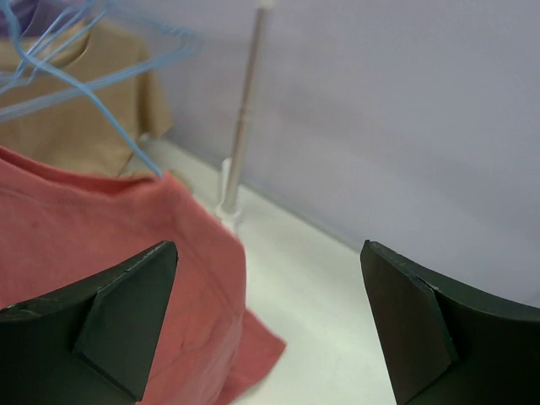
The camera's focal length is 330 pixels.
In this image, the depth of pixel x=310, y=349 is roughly 566mm.
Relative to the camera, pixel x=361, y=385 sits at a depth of 543mm.
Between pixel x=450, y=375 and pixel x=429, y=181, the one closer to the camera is pixel x=450, y=375.
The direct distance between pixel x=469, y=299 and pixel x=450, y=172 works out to 619mm.
